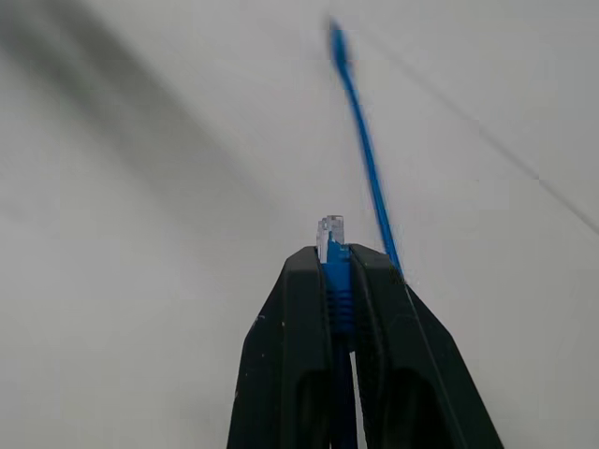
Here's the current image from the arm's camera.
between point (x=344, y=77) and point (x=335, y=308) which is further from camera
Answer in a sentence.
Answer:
The more distant is point (x=344, y=77).
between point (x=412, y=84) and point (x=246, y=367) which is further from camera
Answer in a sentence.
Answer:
The more distant is point (x=412, y=84).
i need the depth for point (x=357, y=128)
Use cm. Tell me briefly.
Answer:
Roughly 22 cm from the viewpoint.
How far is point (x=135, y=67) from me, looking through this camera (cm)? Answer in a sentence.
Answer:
The depth is 23 cm.
